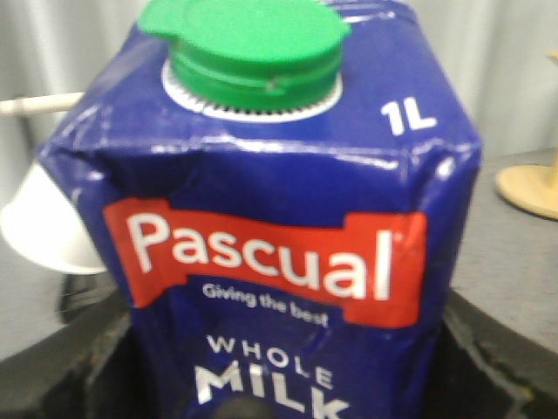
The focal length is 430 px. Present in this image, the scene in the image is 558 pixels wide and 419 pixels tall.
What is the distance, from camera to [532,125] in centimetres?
65.6

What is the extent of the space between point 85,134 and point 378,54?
0.049 m

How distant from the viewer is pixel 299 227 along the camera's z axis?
0.204 ft

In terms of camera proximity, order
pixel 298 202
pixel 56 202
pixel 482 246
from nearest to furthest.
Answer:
pixel 298 202, pixel 56 202, pixel 482 246

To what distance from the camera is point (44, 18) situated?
0.452 meters

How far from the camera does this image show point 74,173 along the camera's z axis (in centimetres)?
6.2

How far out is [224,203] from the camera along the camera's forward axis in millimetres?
63

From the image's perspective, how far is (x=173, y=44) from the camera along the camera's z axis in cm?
6.5

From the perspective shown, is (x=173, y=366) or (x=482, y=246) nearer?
(x=173, y=366)

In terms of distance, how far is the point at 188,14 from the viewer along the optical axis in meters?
0.067

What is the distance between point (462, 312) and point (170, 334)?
5.6cm

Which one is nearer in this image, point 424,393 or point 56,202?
point 424,393

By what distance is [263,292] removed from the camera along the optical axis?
0.071 metres

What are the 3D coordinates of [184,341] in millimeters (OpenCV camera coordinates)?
(-18, 28, 80)

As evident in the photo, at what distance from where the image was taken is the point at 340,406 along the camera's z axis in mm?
82

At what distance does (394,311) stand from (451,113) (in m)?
0.031

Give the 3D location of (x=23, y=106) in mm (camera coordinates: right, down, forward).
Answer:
(-204, -67, 343)

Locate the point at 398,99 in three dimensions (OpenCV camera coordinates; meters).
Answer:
(0.018, -0.014, 0.064)

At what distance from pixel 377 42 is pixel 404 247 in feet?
0.125

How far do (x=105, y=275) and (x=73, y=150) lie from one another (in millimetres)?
396

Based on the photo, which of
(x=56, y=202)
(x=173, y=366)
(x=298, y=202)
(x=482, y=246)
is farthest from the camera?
(x=482, y=246)

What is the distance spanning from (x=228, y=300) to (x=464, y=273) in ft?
1.256

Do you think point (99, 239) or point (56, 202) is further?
point (56, 202)
